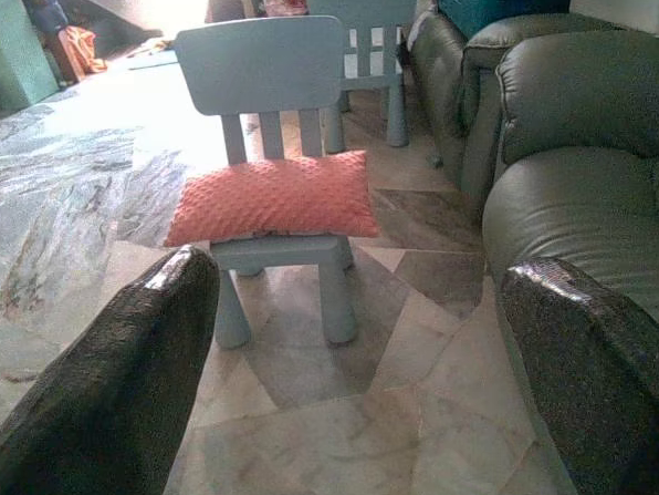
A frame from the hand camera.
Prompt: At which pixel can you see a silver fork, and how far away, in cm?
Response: Can't see any silver fork.

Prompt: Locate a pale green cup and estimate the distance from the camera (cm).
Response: No pale green cup in view.

